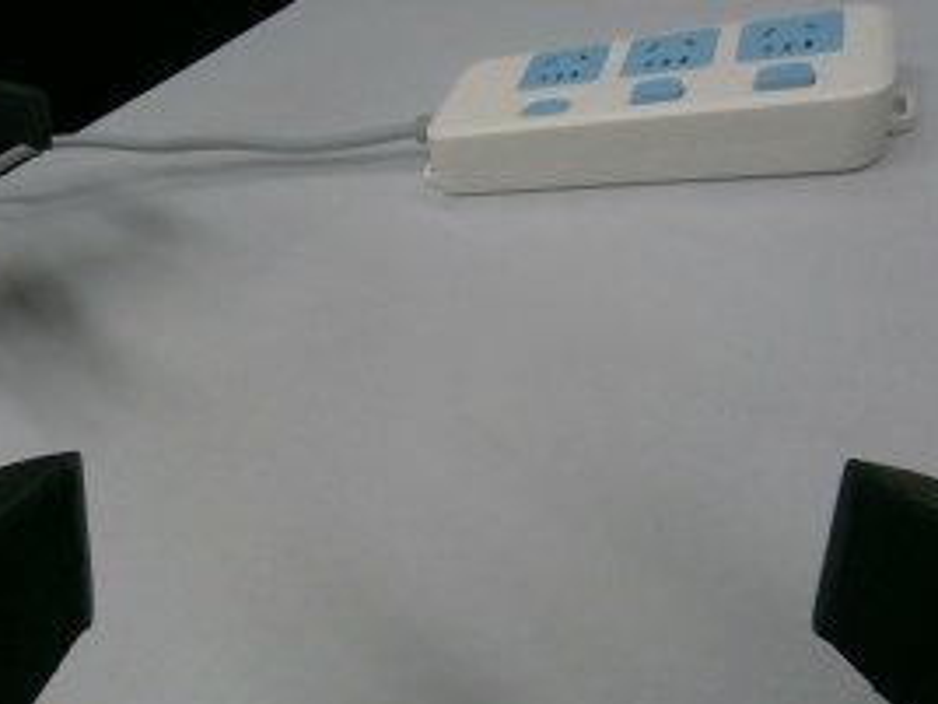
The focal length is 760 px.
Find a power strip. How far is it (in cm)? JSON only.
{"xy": [747, 96], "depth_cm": 25.5}
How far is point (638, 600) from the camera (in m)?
0.18
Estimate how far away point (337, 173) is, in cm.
37.7
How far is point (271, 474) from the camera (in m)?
0.25
